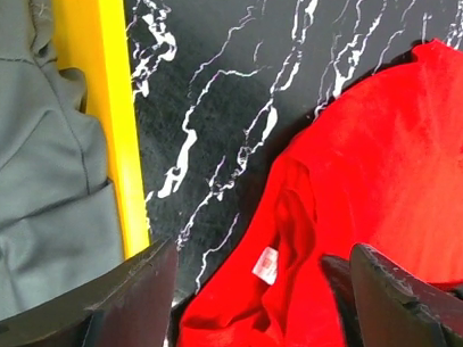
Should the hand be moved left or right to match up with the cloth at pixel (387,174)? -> Right.
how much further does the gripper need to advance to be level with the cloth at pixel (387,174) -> 226 mm.
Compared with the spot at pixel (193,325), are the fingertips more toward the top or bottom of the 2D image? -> Top.
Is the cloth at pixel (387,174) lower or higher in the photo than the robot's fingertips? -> Higher.
